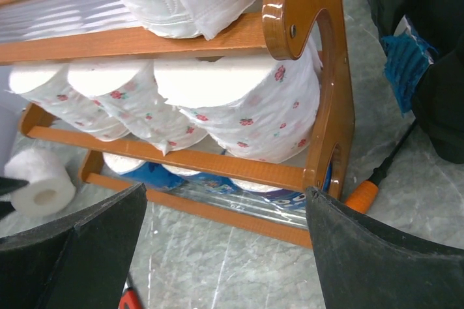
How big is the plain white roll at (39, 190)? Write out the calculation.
True span ≈ 14.1 cm
Opposite edges: (20, 152), (52, 213)
Apparent span = √((52 − 20)² + (213 − 152)²) = 69 px
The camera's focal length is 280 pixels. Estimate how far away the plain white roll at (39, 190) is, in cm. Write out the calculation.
Distance from the camera = focal length × true span ÷ apparent span = 280 × 14.1 ÷ 69 = 57.2 cm
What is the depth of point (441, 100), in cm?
24.4
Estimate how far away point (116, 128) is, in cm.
35.2
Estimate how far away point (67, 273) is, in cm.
8.1
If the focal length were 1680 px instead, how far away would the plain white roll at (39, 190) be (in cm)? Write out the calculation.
Distance from the camera = focal length × true span ÷ apparent span = 1680 × 14.1 ÷ 69 = 343.3 cm
